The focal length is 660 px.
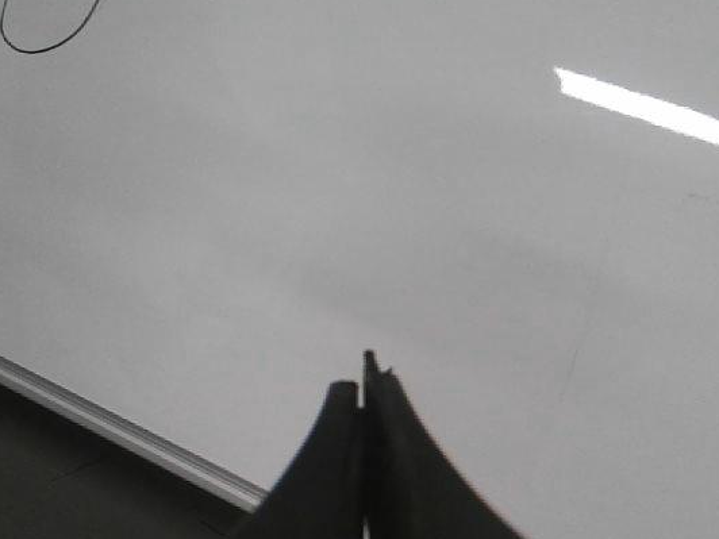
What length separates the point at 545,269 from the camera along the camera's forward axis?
0.333 metres

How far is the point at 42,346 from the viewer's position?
1.425ft

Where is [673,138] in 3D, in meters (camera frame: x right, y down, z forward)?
(0.144, -0.060, 0.306)

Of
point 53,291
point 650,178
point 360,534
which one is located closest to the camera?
point 360,534

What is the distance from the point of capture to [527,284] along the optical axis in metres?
0.337

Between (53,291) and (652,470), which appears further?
(53,291)

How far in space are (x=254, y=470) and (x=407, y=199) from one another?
19.1 cm

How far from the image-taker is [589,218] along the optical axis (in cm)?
32.2

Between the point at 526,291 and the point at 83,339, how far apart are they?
0.275m

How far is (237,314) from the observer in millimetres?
388

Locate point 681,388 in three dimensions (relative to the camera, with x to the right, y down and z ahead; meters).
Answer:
(0.155, 0.057, 0.326)

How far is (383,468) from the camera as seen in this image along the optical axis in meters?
0.086

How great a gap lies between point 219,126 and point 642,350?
0.817ft

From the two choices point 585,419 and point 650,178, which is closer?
point 650,178

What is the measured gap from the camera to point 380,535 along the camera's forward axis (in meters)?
0.085

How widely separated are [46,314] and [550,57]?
0.337 m

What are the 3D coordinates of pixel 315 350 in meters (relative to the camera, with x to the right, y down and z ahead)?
(-0.025, 0.046, 0.378)

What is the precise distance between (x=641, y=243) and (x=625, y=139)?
0.050 m

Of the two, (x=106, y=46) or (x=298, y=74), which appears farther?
(x=106, y=46)

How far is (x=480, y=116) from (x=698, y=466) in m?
0.201

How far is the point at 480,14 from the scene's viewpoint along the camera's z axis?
0.318 meters

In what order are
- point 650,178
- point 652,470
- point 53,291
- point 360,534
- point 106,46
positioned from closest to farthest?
point 360,534 → point 650,178 → point 652,470 → point 106,46 → point 53,291

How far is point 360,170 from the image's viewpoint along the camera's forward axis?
35.0 cm
